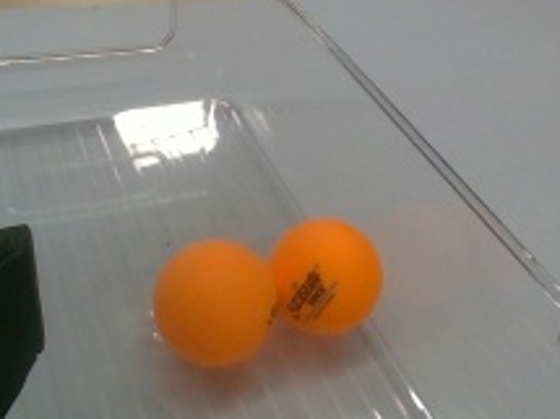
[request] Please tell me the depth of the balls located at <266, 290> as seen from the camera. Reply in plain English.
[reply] Maybe 17.8 centimetres.
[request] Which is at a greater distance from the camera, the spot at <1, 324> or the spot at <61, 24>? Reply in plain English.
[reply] The farther one is the spot at <61, 24>.
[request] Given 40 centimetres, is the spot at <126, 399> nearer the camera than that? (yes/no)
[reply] yes
